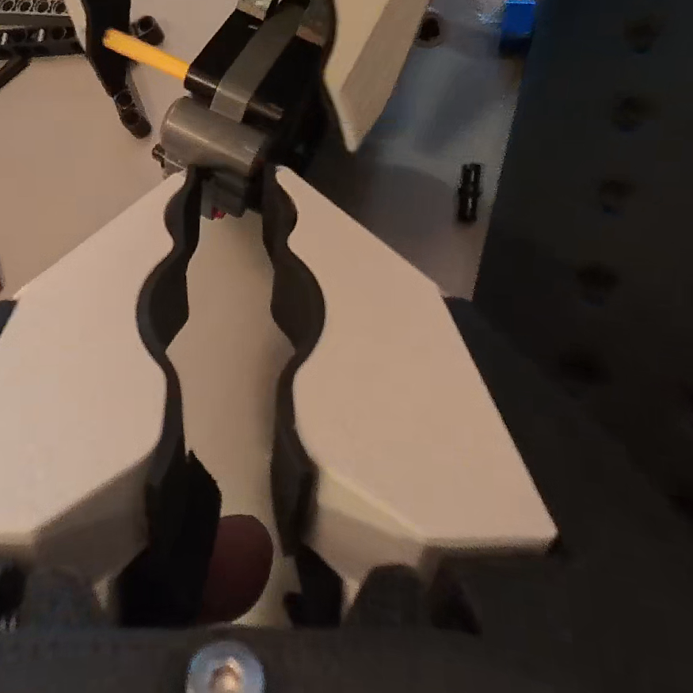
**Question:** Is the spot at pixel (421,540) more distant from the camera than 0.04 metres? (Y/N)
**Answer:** Y

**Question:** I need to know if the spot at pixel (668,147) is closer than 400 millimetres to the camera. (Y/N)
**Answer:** Y

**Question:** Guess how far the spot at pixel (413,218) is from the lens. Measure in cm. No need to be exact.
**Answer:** Approximately 18 centimetres

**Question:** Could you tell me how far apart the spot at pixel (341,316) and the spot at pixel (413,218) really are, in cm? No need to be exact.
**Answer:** Approximately 10 centimetres

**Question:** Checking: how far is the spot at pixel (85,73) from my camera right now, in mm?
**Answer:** Approximately 201 millimetres

